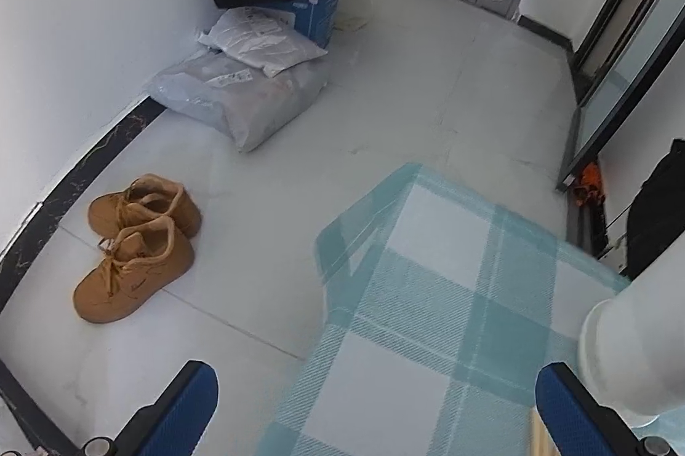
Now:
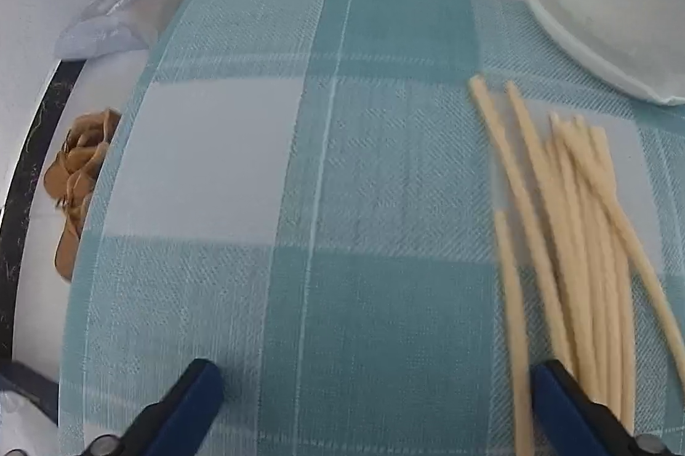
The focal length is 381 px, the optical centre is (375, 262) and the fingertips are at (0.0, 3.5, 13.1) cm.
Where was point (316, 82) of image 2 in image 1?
[456, 384]
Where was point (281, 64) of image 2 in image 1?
[438, 360]
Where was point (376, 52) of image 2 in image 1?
[492, 371]
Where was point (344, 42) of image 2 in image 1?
[476, 356]
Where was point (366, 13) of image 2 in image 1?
[492, 334]
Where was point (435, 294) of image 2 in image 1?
out of view
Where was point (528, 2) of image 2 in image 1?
[579, 349]
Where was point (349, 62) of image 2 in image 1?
[476, 374]
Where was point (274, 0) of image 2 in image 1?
[438, 296]
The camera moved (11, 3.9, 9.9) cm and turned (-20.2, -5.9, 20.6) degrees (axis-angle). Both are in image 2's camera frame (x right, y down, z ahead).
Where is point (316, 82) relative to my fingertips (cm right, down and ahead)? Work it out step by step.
Match in image 1: (456, 384)
Lens distortion: too large to triangulate
Depth ~ 13.6 cm
Right of the camera ~ -2.3 cm
Down from the camera ~ -7.1 cm
Offset = (right, down, depth) - fingertips = (-2.3, -7.1, 13.6) - (0.0, 3.5, 13.1) = (-2.3, -10.6, 0.5) cm
Between the fingers? no
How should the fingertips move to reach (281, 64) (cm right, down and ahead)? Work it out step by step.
Match in image 1: (438, 360)
Lens distortion: too large to triangulate
Depth ~ 13.9 cm
Right of the camera ~ -3.9 cm
Down from the camera ~ -8.2 cm
Offset = (right, down, depth) - fingertips = (-3.9, -8.2, 13.9) - (0.0, 3.5, 13.1) = (-3.9, -11.7, 0.8) cm
Between the fingers? no
